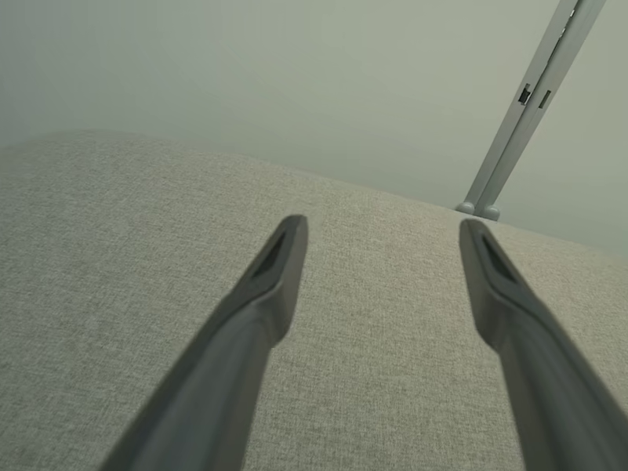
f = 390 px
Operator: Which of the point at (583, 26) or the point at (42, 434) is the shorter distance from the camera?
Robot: the point at (42, 434)
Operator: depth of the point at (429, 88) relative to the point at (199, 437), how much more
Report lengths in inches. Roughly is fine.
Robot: 22 inches
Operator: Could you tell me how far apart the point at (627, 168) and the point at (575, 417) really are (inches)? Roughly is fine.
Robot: 33 inches
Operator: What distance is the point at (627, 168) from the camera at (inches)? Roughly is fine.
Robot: 26 inches
